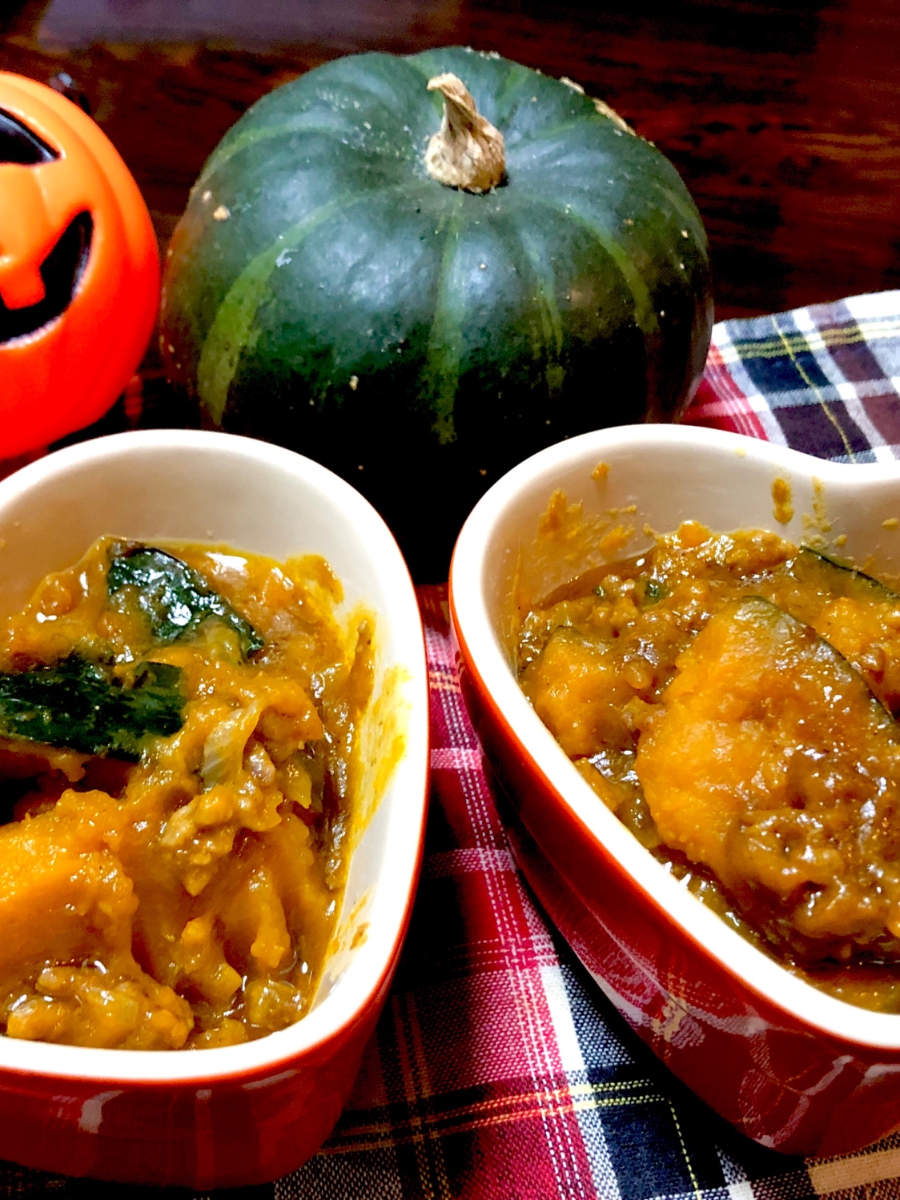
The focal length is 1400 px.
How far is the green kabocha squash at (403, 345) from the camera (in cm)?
37.3
